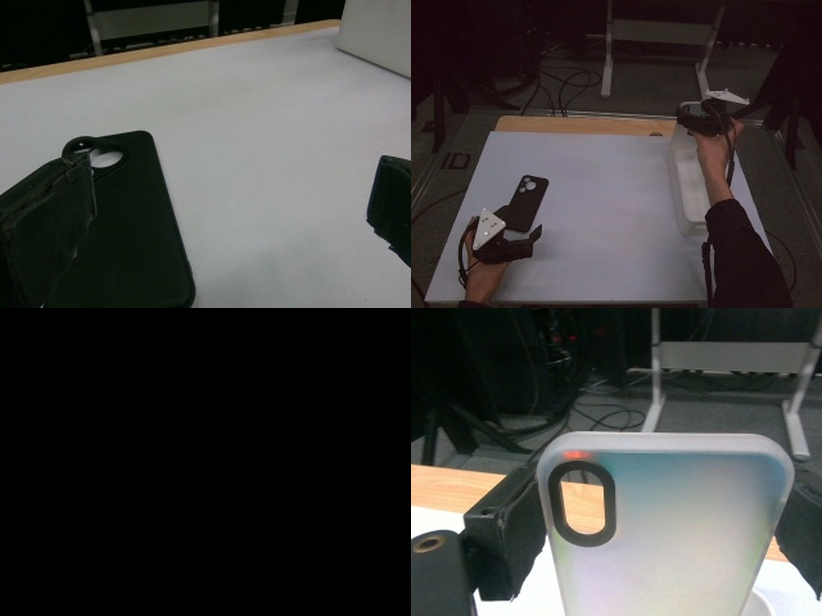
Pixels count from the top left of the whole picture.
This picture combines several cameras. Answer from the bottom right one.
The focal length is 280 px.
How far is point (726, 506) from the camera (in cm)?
7.6
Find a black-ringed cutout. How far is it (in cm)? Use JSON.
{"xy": [582, 506], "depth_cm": 40.1}
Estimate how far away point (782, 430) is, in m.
1.462
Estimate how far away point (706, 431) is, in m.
1.501
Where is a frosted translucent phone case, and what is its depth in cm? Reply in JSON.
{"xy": [678, 520], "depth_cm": 7.8}
